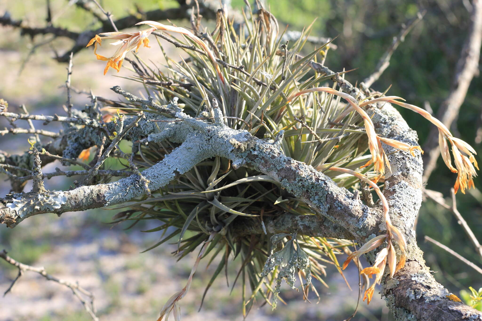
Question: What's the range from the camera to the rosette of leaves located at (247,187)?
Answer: 19.8 inches

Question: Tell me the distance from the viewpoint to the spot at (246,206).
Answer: 19.8 inches

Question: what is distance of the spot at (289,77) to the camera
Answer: 19.7 inches

